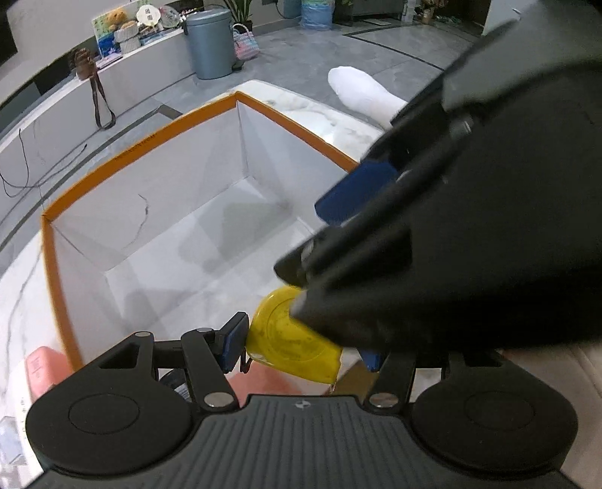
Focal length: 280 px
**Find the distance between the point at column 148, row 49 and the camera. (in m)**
Maybe 1.00 metres.

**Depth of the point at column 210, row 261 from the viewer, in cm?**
Roughly 24 centimetres.

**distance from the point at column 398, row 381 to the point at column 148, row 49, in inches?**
Roughly 65 inches in a straight line.

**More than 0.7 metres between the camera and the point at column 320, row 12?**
Yes.

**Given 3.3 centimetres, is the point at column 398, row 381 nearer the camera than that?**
No.

